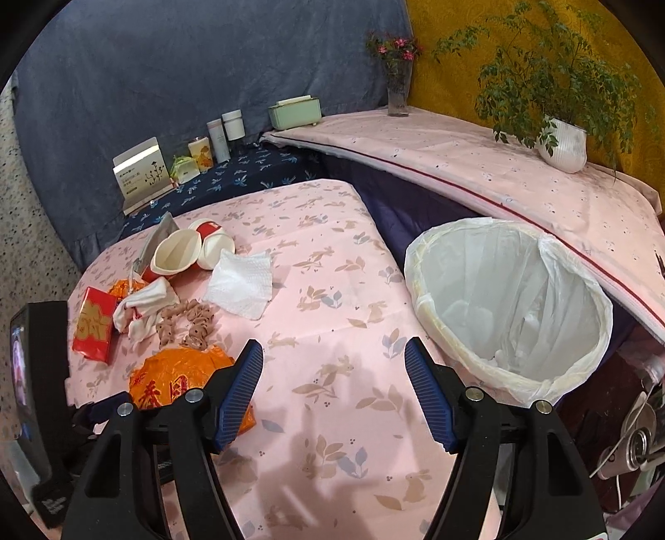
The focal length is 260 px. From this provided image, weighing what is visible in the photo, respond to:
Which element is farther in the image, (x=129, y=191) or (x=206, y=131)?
(x=206, y=131)

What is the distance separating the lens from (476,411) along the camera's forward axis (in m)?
0.064

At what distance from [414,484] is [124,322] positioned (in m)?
0.329

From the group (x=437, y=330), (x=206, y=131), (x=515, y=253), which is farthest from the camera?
(x=206, y=131)

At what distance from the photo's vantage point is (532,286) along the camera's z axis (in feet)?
0.959

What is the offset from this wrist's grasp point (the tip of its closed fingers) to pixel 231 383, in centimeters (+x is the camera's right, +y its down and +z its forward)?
(-3.8, 0.1, -4.8)

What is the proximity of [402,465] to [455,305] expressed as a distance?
307mm

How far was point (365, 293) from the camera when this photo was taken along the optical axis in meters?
0.254

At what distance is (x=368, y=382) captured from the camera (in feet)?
0.614

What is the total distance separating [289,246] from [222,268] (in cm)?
9.2

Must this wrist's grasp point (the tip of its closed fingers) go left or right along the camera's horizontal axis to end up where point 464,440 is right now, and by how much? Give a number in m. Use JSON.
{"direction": "right", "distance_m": 0.037}

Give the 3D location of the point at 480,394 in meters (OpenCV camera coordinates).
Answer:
(0.049, 0.039, 0.071)

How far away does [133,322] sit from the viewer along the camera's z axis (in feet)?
0.708

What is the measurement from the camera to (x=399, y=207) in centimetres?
71.4

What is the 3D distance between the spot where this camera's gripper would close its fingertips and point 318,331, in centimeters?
10.3

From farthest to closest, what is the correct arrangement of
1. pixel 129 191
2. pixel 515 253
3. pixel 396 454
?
pixel 129 191 → pixel 515 253 → pixel 396 454

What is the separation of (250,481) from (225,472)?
2.2cm

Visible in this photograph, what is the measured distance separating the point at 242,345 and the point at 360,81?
1.260m

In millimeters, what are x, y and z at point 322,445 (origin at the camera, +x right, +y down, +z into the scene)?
(-8, 117, 155)

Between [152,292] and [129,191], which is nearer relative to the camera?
[152,292]

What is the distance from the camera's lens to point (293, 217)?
1.276 feet

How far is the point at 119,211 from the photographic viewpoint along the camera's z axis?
2.388 feet

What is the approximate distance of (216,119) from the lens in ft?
2.670

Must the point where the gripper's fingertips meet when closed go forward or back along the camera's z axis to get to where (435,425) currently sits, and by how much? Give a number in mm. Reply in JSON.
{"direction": "back", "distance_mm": 58}

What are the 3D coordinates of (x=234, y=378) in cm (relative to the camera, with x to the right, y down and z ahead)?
(-3.7, 3.6, 8.4)

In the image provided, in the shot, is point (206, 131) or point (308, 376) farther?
point (206, 131)

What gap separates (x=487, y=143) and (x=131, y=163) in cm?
120.2
